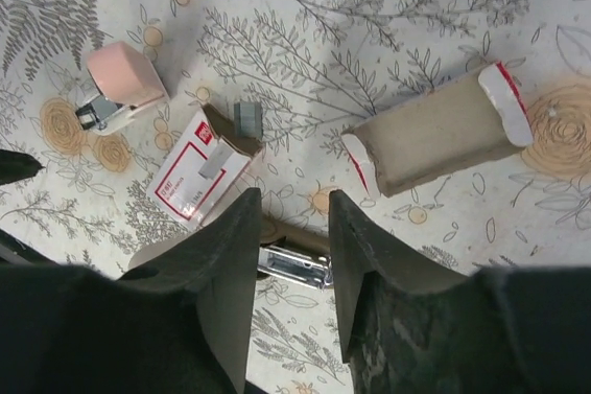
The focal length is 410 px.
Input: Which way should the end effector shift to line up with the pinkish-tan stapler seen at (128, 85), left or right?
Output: left
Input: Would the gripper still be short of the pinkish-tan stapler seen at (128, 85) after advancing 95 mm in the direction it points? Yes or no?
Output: No.
